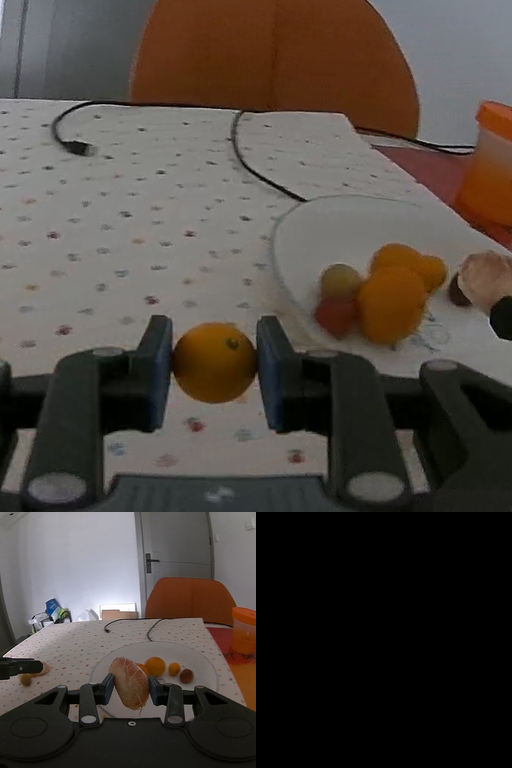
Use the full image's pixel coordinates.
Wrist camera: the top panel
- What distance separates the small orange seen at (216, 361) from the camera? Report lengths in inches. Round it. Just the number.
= 5
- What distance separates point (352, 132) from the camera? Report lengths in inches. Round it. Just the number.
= 25
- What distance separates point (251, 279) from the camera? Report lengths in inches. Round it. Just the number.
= 13
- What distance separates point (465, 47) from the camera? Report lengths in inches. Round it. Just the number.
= 42
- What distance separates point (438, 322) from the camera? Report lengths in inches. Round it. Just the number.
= 13
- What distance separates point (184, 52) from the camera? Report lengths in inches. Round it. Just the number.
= 27
